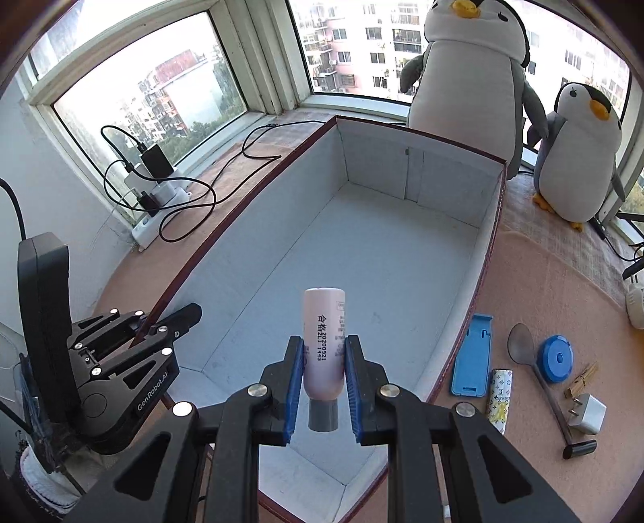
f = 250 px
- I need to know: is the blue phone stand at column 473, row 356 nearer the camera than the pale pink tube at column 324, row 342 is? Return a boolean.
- False
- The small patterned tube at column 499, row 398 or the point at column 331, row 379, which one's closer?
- The point at column 331, row 379
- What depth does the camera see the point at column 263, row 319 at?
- 24.7cm
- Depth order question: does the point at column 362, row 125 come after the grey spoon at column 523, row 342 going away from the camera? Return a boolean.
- True
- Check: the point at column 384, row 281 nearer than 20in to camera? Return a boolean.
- True
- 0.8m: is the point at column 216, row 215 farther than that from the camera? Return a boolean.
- False
